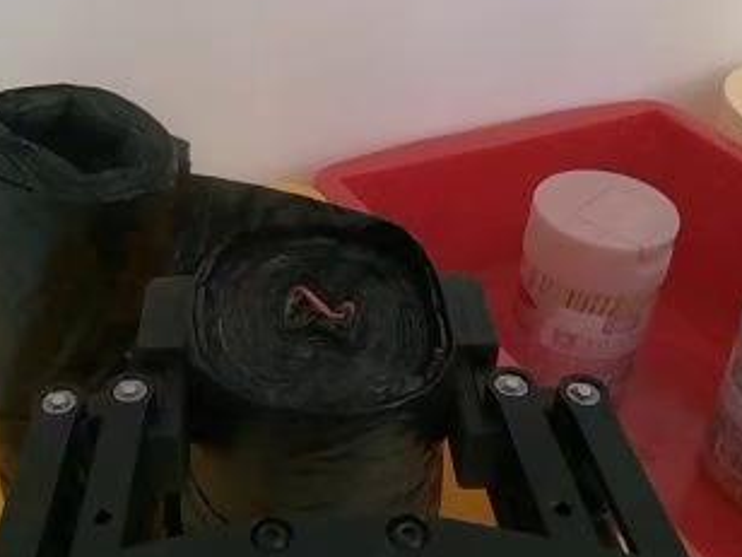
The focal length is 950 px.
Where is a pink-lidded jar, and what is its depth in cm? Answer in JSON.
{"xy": [603, 230], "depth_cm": 33.2}
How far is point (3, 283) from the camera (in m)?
0.209
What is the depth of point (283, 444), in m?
0.154
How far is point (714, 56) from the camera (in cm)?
46.4
